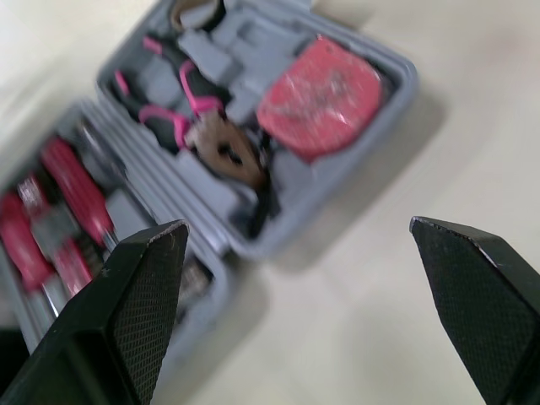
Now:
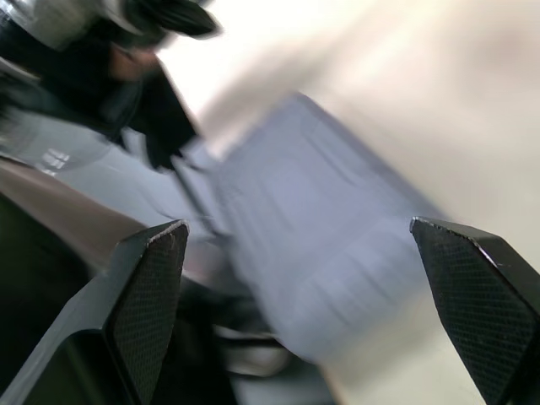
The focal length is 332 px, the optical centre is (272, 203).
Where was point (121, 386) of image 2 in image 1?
on the gripper
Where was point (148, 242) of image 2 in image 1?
on the gripper
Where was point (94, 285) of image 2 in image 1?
on the gripper
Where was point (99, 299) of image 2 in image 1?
on the gripper
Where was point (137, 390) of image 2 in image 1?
on the gripper
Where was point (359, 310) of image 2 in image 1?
hidden
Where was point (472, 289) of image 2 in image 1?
on the gripper
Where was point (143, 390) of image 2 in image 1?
on the gripper
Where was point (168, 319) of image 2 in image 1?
on the gripper
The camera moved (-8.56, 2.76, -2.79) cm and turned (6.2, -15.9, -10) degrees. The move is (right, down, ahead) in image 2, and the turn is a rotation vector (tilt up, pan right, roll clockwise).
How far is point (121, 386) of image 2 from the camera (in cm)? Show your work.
Match in image 1: it moves with the camera, so can't triangulate
Depth ≈ 6.1 cm
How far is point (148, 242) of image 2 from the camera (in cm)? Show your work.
Match in image 1: it moves with the camera, so can't triangulate
Depth ≈ 7.4 cm
